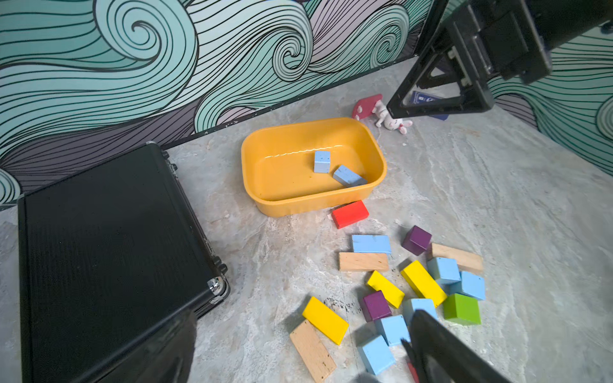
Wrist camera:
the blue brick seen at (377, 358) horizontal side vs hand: right
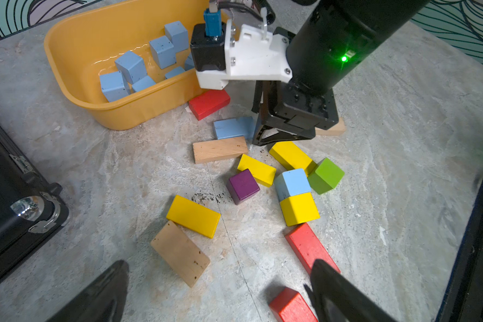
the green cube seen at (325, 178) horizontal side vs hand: right
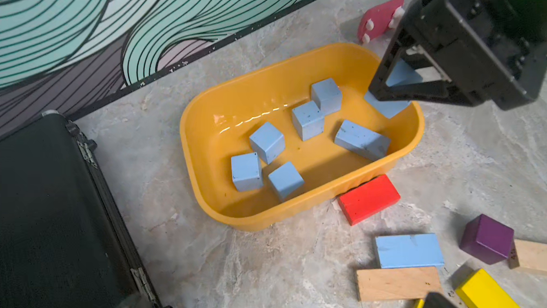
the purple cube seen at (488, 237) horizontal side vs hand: right
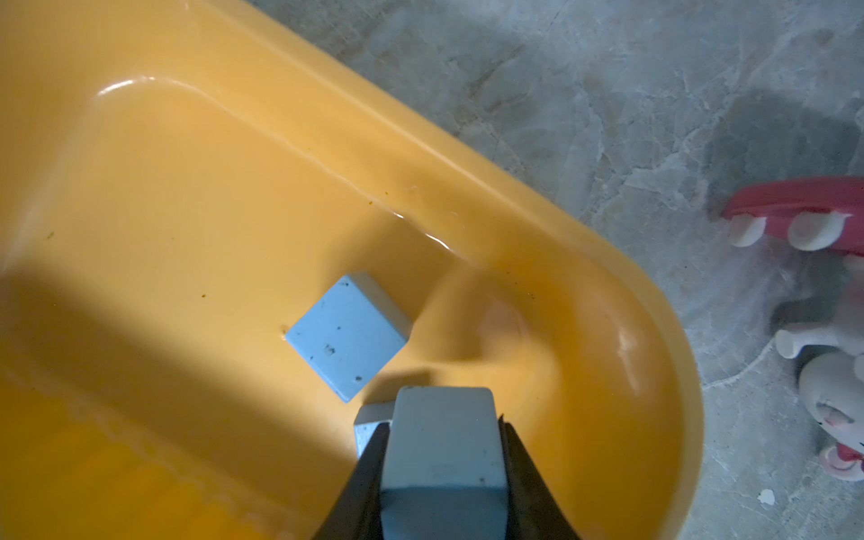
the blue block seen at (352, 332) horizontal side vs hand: left
